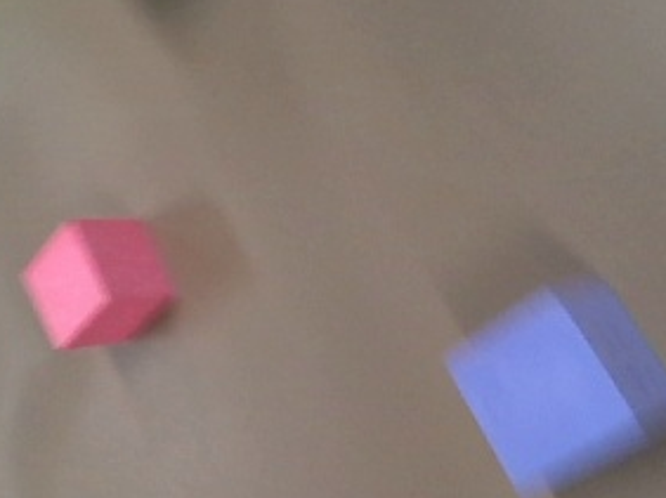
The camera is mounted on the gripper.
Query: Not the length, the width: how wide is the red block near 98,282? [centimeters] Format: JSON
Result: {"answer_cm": 8}
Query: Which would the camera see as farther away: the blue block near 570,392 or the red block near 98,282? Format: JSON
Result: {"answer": "red block"}
